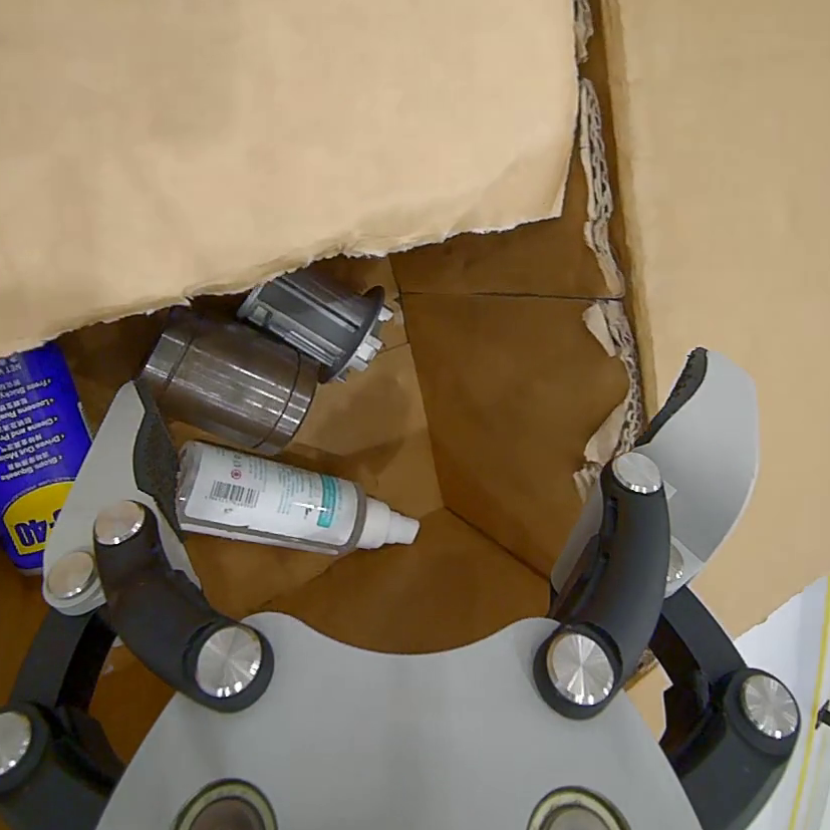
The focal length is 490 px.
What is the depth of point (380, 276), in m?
0.281
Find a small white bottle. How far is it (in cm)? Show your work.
Location: (280, 508)
Opposite edges: (289, 548), (303, 469)
Apparent span = sqrt((303 - 289)^2 + (548 - 469)^2) = 80 px
Physical span ≈ 3.8 cm
Depth = focal length * physical span / apparent span = 490 * 3.8 / 80 = 23.3 cm
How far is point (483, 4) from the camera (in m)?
0.120
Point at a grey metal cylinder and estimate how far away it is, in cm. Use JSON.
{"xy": [234, 382], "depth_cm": 20.3}
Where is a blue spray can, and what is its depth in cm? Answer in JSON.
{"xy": [24, 463], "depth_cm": 17.7}
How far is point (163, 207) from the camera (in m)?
0.098
